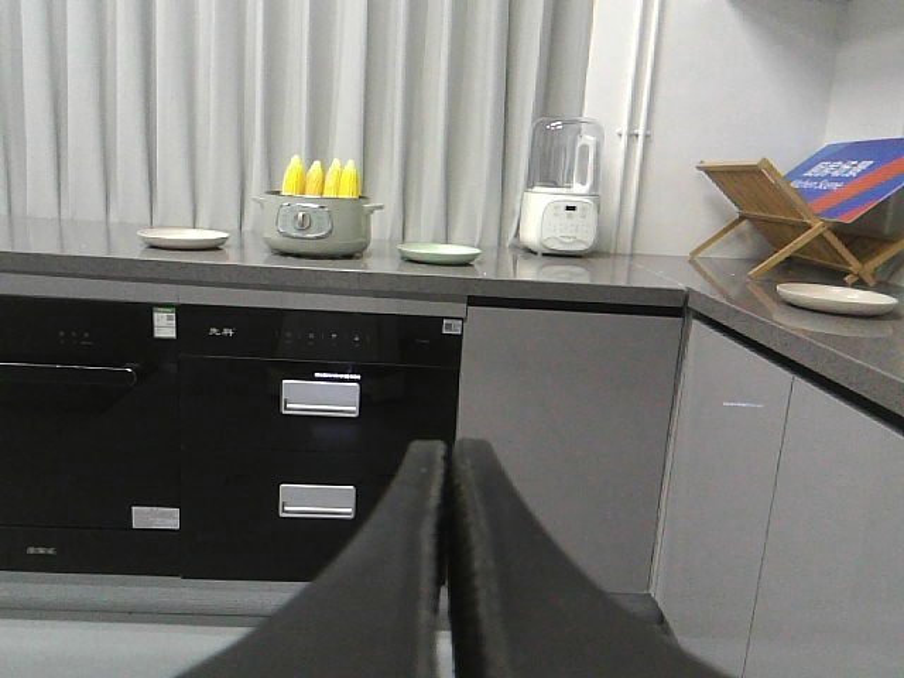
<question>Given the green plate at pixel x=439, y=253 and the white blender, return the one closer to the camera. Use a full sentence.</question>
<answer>Between the green plate at pixel x=439, y=253 and the white blender, the one more in the foreground is the green plate.</answer>
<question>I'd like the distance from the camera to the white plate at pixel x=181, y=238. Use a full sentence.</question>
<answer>The distance between the lens and the white plate at pixel x=181, y=238 is 1.58 metres.</answer>
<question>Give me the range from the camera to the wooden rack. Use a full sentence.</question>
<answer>Along the camera's viewing axis, the wooden rack is 1.67 metres out.</answer>
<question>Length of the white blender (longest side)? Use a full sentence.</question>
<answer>From one end to the other, the white blender is roughly 0.36 metres.</answer>
